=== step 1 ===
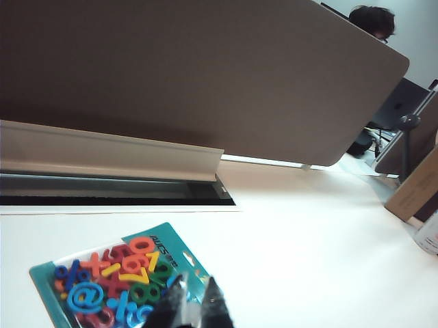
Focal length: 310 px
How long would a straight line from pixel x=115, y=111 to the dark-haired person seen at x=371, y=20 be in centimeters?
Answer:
160
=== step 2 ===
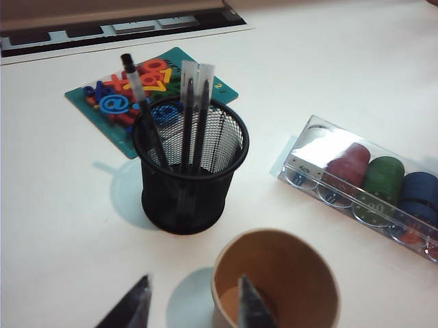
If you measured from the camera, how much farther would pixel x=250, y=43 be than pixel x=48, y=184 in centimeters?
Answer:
21
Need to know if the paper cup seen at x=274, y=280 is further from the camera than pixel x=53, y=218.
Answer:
No
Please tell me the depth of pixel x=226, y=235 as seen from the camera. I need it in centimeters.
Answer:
30
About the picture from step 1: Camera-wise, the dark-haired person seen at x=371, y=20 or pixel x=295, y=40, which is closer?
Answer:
pixel x=295, y=40
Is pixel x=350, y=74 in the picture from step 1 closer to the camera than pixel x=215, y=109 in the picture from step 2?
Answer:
No
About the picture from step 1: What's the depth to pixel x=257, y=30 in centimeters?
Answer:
50
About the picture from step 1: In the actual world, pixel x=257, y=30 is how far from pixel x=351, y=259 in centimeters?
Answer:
44
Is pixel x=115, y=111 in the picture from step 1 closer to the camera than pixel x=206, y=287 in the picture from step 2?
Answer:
No
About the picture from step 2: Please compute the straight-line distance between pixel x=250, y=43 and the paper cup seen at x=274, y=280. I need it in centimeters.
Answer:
39
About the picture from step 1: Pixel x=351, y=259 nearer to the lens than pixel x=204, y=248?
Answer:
No
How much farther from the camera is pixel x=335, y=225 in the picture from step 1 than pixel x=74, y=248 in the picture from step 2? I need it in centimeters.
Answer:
39
